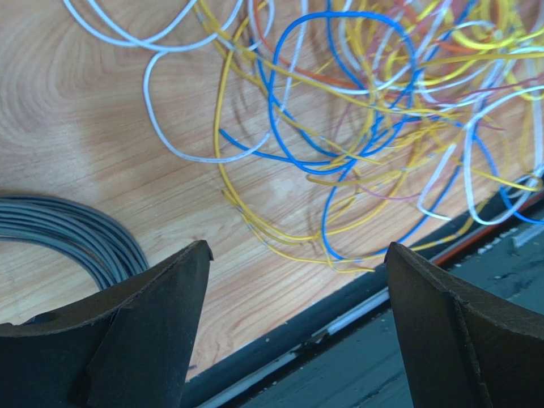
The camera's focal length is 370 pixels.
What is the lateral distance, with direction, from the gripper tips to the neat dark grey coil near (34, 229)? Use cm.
11.3 cm left to line up with the neat dark grey coil near (34, 229).
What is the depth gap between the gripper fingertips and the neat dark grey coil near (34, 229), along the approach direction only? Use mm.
That'd be 10 mm.
